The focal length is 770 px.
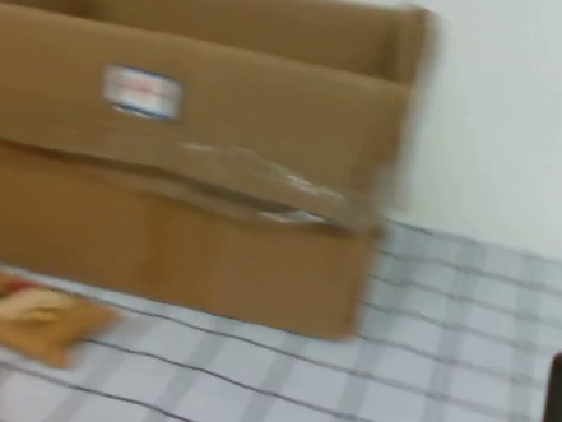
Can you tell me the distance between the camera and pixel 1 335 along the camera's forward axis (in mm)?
461

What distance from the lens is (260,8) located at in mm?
577

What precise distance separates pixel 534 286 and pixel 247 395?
267 millimetres

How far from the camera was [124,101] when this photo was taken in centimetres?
44.0

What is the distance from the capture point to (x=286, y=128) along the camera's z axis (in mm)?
424

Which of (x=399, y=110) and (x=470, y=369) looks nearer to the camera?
(x=399, y=110)

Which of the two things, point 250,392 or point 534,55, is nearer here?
point 250,392

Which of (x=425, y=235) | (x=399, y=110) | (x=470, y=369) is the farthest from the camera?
(x=425, y=235)

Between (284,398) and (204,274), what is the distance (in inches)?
3.76

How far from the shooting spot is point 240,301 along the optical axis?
50.8 cm

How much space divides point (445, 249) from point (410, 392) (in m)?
0.19

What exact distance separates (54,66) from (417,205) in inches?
12.96

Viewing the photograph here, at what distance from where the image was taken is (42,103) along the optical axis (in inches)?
17.99

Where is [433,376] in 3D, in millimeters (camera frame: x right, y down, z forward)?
(98, 106, 497)

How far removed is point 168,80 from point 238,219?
95mm

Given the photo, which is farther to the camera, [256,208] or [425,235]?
[425,235]

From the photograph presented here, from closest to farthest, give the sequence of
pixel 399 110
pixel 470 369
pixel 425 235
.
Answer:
pixel 399 110 → pixel 470 369 → pixel 425 235

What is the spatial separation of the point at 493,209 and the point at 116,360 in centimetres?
33.3

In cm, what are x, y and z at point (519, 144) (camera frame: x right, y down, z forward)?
(18.7, -5.2, 60.4)

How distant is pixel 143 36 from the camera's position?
42.0cm

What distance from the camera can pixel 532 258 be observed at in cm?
64.5

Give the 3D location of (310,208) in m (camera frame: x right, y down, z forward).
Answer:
(0.017, -0.001, 0.448)

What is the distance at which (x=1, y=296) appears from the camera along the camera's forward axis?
1.574 ft
